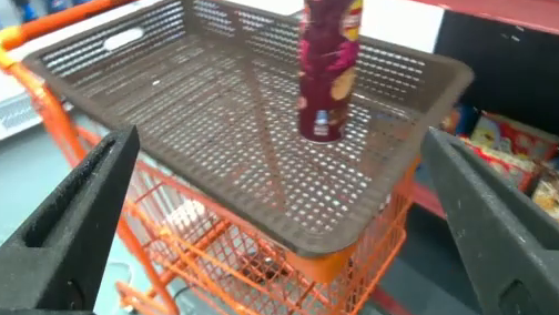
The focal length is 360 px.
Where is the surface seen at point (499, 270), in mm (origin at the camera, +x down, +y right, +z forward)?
(26, 51, 89)

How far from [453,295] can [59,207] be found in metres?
1.111

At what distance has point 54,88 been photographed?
48.9 cm

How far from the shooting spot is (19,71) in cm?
49.4

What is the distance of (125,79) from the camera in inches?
23.27

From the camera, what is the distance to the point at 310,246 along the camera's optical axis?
296 mm

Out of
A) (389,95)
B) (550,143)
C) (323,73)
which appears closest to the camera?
(323,73)

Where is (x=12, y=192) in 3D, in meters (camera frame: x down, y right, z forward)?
(0.155, -1.181, 1.561)

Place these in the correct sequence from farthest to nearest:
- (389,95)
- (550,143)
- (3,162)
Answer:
(3,162), (550,143), (389,95)

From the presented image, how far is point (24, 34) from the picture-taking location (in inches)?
21.16

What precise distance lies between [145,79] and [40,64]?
15.0 cm

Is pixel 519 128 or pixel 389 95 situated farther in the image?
pixel 519 128

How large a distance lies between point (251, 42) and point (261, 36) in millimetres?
24

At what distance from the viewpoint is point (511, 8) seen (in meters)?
0.548

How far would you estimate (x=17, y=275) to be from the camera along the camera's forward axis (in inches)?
2.66

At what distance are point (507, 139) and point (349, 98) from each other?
0.524 metres

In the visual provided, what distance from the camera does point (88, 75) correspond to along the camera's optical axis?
577 mm

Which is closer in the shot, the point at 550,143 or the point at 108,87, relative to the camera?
the point at 108,87

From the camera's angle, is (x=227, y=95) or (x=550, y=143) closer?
(x=227, y=95)

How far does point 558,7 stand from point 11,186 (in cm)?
191.9

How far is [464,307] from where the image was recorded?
987 millimetres

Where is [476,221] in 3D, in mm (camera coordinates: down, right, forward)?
(16, 50, 98)

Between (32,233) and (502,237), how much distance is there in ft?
0.346
